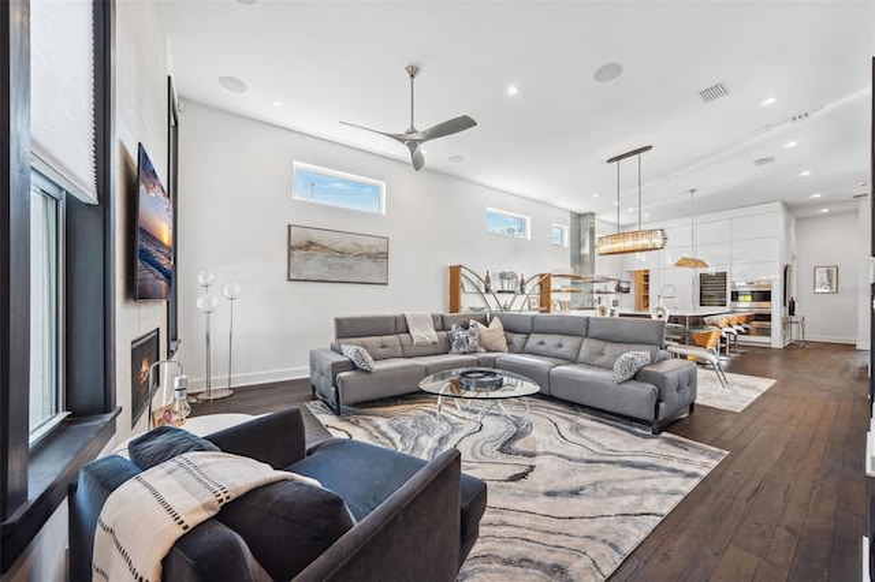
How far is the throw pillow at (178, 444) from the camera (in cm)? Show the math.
Edges: (132, 462), (210, 441)
Real size: about 21.7 cm
Size in the image = sqrt((210 - 132)^2 + (462 - 441)^2) = 81 px
Focal length: about 360 px
Distance = focal length * real size / size in the image = 360 * 21.7 / 81 = 96.4 cm
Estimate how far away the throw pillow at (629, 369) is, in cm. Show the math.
Edges: (614, 380), (649, 352)
Real size: about 41.5 cm
Size in the image = sqrt((649 - 614)^2 + (380 - 352)^2) = 45 px
Distance = focal length * real size / size in the image = 360 * 41.5 / 45 = 332.0 cm
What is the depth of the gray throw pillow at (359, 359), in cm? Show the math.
Edges: (342, 344), (372, 371)
Real size: about 41.0 cm
Size in the image = sqrt((372 - 342)^2 + (371 - 344)^2) = 40 px
Distance = focal length * real size / size in the image = 360 * 41.0 / 40 = 369.0 cm
